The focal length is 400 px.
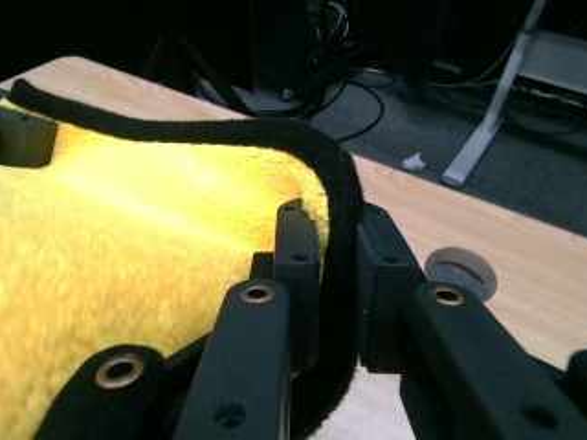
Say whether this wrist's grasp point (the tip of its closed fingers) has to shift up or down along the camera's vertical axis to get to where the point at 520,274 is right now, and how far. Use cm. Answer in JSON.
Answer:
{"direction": "down", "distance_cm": 3.0}

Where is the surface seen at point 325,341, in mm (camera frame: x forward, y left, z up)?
(89, -7, -27)

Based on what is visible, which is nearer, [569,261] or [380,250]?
[380,250]

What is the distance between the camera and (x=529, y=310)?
0.262 m

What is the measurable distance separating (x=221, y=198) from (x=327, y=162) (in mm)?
43

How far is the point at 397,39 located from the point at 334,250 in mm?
1714

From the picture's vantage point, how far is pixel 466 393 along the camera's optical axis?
0.049 meters

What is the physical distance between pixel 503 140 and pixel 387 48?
2.010 feet

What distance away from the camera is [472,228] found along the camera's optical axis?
1.026ft

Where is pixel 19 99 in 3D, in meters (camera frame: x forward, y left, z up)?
(0.167, 0.116, 0.051)

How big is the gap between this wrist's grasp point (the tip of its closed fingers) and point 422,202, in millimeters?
244

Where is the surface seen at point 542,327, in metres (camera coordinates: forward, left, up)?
(0.254, -0.160, -0.069)

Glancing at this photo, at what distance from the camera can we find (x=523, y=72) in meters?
1.303

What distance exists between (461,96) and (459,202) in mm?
1570

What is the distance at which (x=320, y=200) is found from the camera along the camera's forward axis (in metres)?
0.102

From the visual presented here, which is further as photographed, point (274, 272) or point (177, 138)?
point (177, 138)

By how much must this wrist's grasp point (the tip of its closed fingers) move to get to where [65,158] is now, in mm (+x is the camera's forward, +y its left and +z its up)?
(56, 106, 35)

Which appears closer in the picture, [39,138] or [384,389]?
[39,138]

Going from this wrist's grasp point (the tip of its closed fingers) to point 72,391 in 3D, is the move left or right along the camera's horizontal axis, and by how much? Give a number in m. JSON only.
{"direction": "left", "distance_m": 0.038}

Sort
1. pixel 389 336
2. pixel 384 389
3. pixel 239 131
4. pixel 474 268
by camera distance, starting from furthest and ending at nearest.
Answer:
pixel 474 268 > pixel 384 389 > pixel 239 131 > pixel 389 336

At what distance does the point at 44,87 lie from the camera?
469 mm

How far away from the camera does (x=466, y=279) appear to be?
280mm

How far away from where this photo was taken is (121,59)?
1.308m

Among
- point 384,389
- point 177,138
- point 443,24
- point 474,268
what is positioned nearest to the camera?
point 177,138

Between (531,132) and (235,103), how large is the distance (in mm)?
1124

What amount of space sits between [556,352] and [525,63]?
1.342 meters

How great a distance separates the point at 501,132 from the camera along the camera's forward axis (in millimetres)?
1500
